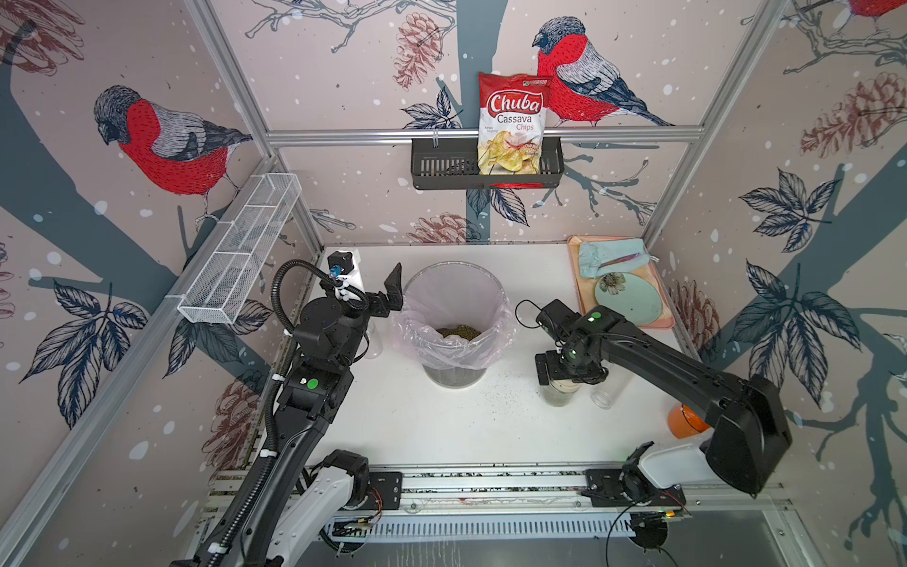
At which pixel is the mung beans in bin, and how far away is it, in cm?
(464, 331), 99.0 cm
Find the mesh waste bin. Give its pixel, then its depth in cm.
(452, 377), 84.7 cm
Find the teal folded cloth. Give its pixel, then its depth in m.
(599, 258), 1.187 m
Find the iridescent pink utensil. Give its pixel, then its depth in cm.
(606, 263), 116.7 cm
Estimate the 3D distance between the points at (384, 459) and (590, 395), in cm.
52.7
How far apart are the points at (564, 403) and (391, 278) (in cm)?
56.0
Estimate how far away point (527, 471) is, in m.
0.778
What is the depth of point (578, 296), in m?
1.081
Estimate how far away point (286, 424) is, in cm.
46.0
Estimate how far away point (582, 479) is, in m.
0.778
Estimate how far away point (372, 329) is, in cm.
89.2
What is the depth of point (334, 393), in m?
0.495
